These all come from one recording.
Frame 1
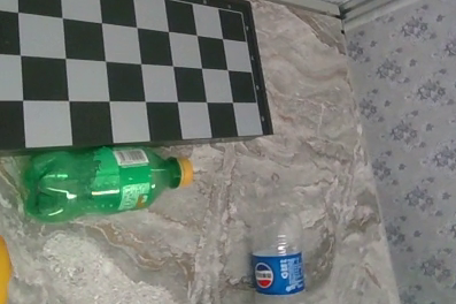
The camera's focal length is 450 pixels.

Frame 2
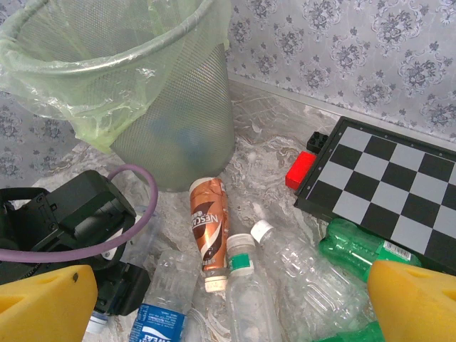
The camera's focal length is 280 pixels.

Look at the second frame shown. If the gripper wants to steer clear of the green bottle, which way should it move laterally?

left

